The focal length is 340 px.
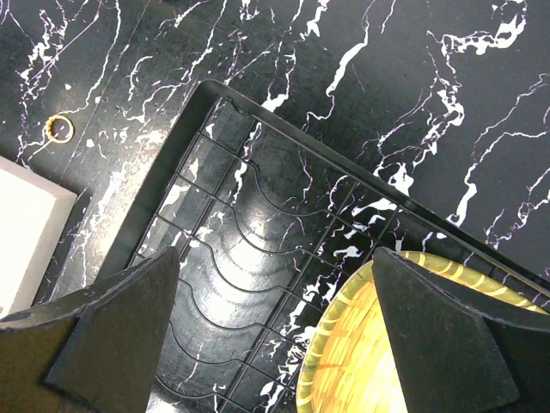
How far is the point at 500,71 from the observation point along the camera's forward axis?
0.26 meters

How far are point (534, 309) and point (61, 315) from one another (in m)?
0.27

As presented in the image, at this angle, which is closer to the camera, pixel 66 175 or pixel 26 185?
pixel 26 185

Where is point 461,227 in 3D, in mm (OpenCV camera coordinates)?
(153, 15, 279)

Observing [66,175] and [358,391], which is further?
[66,175]

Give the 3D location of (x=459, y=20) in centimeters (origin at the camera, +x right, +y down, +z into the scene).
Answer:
(14.2, -14.9, 26.1)

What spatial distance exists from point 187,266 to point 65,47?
20.7 centimetres

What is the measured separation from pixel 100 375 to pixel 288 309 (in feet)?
0.72

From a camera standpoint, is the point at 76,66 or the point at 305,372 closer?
the point at 305,372

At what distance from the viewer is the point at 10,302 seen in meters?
0.27

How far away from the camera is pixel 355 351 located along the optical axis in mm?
257

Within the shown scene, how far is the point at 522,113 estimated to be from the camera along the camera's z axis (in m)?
0.27

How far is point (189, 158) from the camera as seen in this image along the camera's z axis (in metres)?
0.28

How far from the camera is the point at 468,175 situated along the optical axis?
27.4cm

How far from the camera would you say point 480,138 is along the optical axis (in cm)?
27.1

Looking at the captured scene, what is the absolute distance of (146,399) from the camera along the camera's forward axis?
0.11 metres

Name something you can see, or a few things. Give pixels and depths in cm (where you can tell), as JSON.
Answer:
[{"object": "yellow plate", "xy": [364, 361], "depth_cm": 26.0}, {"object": "black wire rack", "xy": [249, 232]}]

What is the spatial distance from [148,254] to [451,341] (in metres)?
0.26
